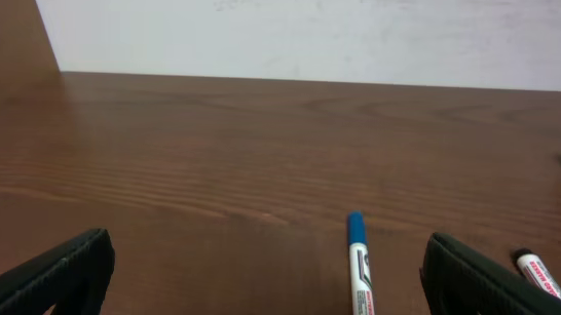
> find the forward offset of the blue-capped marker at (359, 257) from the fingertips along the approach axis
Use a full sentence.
Counting only the direction the gripper points, the blue-capped marker at (359, 257) is ahead of the jaw tips by 125 mm.
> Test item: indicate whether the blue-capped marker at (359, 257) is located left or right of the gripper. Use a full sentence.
Compared with the jaws, the blue-capped marker at (359, 257) is off to the right.
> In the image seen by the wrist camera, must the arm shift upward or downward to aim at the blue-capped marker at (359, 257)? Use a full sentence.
For pointing at the blue-capped marker at (359, 257), the required shift in the wrist image is down.
